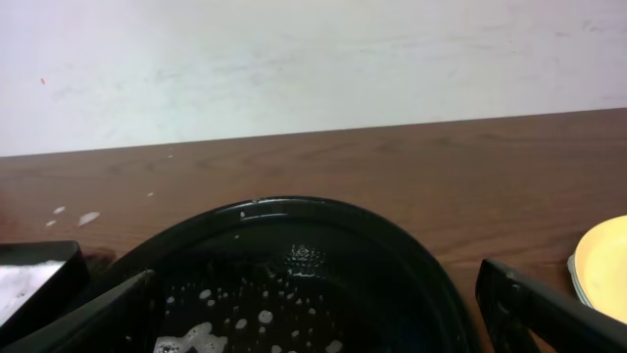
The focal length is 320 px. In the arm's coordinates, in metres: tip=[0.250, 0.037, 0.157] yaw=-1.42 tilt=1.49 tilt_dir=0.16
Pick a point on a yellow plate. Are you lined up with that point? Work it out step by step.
Yellow plate: pixel (602, 248)
Spot straight below the gripper: below the image
Gap right in the image ≈ 0.240 m
Gap up in the image ≈ 0.152 m
Image right, in the arm's axes = (cos(yaw), sin(yaw)) = (cos(-1.42), sin(-1.42)) = (0.150, -0.989)
Image up, in the arm's axes = (-sin(yaw), cos(yaw)) = (0.989, 0.150)
Move = gap right × image right + gap up × image up = 0.240 × (0.150, -0.989) + 0.152 × (0.989, 0.150) = (0.186, -0.215) m
New position = tip + move = (0.250, 0.037) + (0.186, -0.215) = (0.436, -0.178) m
Distance to move = √(0.186² + (-0.215)²) = 0.284 m
Lined up (within 0.02 m)? 0.284 ≥ 0.02, so no
